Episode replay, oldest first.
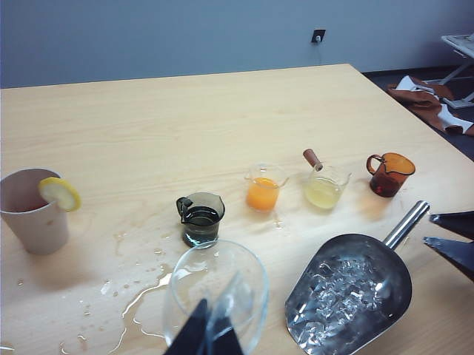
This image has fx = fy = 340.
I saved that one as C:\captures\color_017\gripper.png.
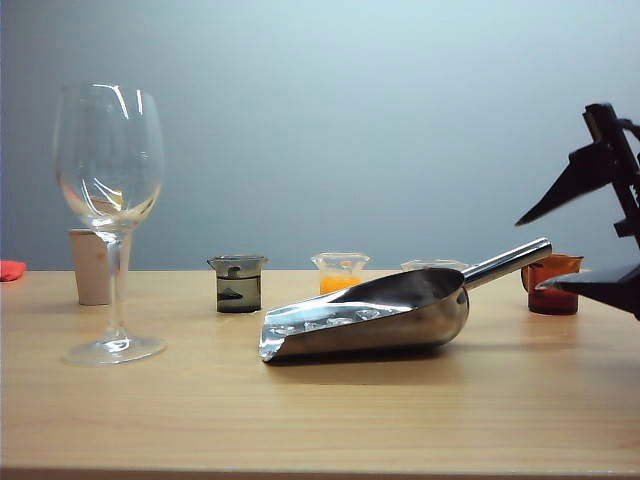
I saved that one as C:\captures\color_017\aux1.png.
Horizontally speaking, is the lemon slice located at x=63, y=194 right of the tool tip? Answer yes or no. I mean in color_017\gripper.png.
No.
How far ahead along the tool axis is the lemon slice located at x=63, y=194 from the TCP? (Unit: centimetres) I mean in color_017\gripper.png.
25.6cm.
